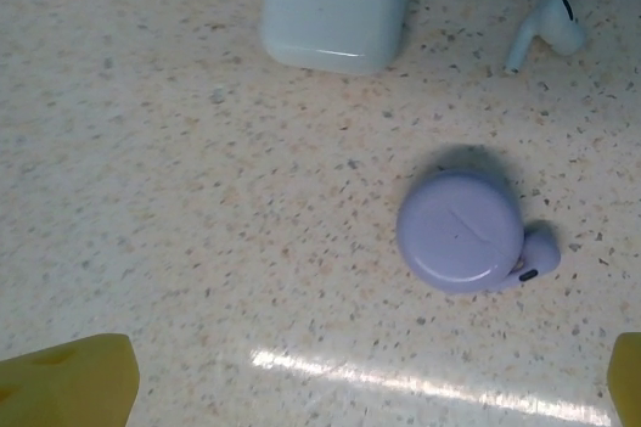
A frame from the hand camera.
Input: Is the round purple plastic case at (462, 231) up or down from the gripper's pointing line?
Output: For pointing at the round purple plastic case at (462, 231), the required vertical shift in the gripper's frame is down.
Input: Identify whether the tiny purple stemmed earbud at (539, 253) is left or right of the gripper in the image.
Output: From what I can see, right.
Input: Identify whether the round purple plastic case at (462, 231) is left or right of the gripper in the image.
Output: From what I can see, right.
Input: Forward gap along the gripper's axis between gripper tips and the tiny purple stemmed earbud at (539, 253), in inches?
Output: 3.3 inches ahead.
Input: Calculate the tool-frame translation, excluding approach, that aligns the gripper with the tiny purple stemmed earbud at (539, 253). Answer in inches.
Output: You'd move 2.6 inches to the right and 1.3 inches down.
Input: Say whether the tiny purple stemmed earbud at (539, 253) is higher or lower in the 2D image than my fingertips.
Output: In the 2D image, the tiny purple stemmed earbud at (539, 253) appears higher than the fingertips.
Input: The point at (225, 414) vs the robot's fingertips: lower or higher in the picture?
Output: The point at (225, 414) is lower in the picture.
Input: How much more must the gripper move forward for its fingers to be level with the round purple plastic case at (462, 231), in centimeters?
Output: 8.5 centimeters from the fingertips.
